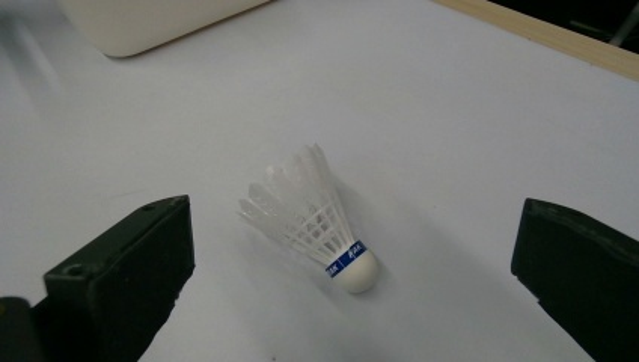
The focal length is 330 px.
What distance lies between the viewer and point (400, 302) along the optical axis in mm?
179

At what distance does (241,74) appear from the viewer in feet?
1.028

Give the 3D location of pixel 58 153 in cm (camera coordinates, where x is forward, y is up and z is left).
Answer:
(25.8, 2.2, 20.7)

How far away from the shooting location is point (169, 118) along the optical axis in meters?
0.278

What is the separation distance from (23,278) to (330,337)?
18.7 centimetres

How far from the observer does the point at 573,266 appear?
0.066 meters

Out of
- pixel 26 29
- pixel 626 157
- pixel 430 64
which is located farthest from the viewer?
pixel 26 29

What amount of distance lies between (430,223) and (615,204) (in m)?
0.124

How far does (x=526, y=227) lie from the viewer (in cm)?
7.5

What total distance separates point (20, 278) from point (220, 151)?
0.471ft

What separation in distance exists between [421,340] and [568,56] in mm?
318

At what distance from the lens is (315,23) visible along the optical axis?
14.54 inches

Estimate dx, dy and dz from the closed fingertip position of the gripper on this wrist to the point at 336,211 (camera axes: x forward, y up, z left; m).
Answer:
(0.065, -0.010, -0.001)

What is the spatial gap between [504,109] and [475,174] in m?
0.083

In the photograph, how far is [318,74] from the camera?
0.310 m

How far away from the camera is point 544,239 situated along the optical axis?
2.79 inches

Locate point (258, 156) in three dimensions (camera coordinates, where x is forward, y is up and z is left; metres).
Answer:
(0.248, 0.019, 0.046)

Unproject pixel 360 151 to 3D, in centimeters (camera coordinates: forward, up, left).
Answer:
(24.9, 2.2, -3.2)

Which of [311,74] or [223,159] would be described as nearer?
[223,159]

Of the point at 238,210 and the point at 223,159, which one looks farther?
the point at 223,159

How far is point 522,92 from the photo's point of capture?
0.943 feet

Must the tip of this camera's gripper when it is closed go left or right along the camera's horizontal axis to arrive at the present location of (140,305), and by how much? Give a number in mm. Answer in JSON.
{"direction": "left", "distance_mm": 45}

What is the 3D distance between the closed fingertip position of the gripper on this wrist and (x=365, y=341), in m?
0.095

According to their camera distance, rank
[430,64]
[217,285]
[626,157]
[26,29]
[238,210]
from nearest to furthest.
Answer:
[217,285] < [238,210] < [626,157] < [430,64] < [26,29]

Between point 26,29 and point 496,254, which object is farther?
point 26,29

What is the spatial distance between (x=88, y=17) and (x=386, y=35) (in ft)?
0.936

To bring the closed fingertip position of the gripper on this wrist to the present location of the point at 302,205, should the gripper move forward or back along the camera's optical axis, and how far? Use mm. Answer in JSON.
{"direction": "forward", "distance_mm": 59}
